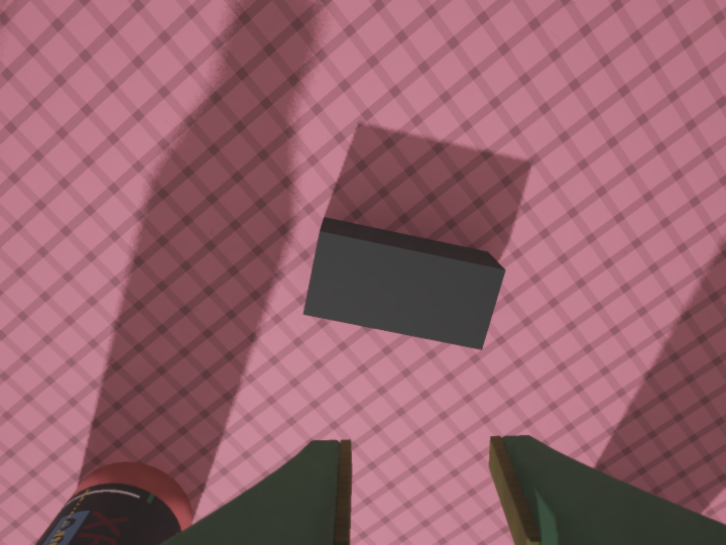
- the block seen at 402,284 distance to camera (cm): 20.0
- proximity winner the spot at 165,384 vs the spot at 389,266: spot at 389,266
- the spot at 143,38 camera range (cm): 20.2
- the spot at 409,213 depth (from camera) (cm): 22.0
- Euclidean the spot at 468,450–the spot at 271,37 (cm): 19.0
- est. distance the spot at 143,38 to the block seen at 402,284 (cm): 12.9
